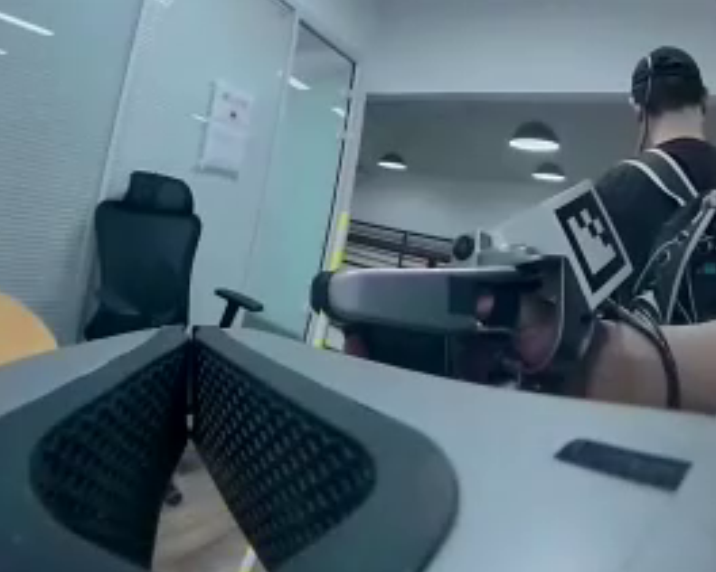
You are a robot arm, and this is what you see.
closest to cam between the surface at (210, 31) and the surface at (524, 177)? the surface at (210, 31)
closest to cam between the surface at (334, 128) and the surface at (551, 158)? the surface at (334, 128)
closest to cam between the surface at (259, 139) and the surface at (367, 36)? the surface at (259, 139)
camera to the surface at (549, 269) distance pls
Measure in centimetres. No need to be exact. 24 cm
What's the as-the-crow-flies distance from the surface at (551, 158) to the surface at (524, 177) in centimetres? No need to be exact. 39 cm
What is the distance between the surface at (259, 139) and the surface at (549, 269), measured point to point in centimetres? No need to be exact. 217 cm
